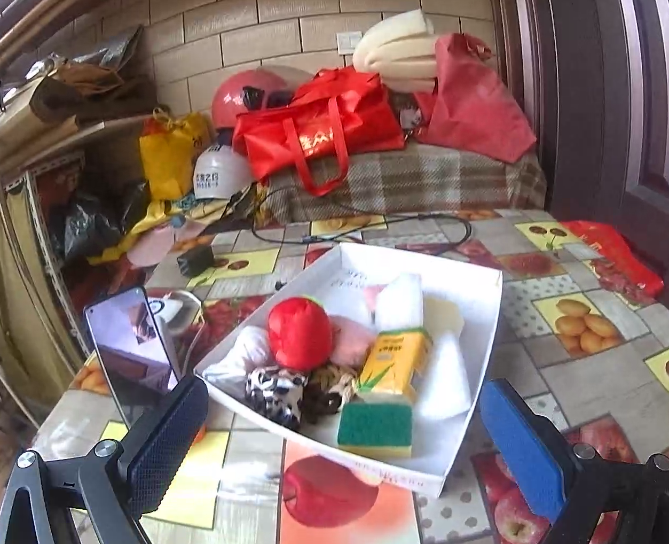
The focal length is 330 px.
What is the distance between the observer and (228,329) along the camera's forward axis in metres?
0.408

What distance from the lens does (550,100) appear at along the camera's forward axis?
2.106ft

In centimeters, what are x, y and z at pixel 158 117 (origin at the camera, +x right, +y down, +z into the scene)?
(-52.2, -46.4, 80.1)

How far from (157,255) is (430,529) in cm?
90.9

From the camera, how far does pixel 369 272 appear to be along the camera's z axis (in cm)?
48.3

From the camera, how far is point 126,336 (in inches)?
10.31

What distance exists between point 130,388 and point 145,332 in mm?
56

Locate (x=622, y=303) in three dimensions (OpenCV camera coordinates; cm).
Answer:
(41.4, 3.8, 33.8)

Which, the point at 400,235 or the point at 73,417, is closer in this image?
the point at 73,417

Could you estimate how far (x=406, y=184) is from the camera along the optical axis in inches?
30.14

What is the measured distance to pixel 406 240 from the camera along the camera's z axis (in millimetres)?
588

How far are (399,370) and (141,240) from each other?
2.992 ft

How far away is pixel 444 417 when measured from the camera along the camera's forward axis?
0.241m

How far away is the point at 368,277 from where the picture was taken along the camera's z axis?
1.561ft

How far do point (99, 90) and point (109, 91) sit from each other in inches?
1.99

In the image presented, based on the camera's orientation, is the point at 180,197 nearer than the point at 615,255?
No

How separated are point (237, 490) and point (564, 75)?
1008 mm

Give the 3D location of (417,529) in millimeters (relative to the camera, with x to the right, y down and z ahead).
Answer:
(57, 180, 174)

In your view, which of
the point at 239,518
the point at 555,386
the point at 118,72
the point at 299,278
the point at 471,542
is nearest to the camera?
the point at 471,542

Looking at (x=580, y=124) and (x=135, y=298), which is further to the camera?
(x=580, y=124)

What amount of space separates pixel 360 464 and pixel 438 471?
2.55 inches

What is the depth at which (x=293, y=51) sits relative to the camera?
89.0 centimetres

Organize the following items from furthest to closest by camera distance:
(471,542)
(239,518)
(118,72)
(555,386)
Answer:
(118,72)
(555,386)
(239,518)
(471,542)
